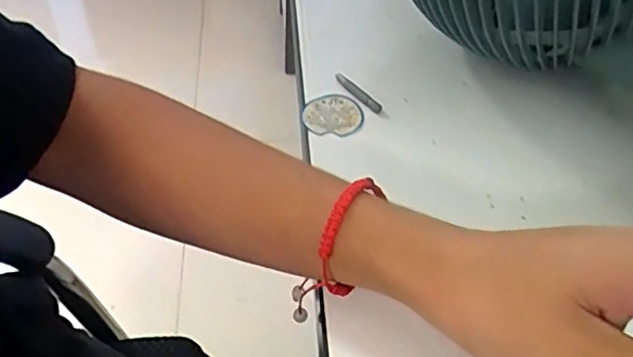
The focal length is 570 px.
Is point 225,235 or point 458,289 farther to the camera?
point 225,235

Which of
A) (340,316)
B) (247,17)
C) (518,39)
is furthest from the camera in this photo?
(247,17)

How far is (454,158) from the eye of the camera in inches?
14.94

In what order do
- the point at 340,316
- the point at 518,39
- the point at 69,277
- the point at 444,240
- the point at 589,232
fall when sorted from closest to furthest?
the point at 589,232
the point at 444,240
the point at 340,316
the point at 518,39
the point at 69,277

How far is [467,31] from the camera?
39.7 cm

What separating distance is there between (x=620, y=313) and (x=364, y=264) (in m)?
0.103

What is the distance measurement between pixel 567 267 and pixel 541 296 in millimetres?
15

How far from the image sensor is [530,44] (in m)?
0.382

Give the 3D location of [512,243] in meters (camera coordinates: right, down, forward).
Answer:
(0.080, 0.026, 0.233)

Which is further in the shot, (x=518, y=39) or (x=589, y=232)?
(x=518, y=39)

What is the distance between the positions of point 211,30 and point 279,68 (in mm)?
362

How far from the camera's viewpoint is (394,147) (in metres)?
0.394

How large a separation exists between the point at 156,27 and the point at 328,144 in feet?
6.044

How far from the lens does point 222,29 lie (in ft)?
6.294

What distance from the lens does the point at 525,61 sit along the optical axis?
40.6 cm

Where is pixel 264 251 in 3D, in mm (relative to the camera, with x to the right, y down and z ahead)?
(-26, 37, 291)

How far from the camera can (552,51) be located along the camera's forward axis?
1.266 ft

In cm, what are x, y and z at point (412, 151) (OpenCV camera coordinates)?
(6.5, -1.8, 39.0)

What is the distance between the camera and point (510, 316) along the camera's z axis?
0.215 m

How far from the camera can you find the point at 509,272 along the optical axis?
224 millimetres

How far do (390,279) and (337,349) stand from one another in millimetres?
56

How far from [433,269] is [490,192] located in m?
0.138

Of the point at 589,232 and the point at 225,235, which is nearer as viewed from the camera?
the point at 589,232
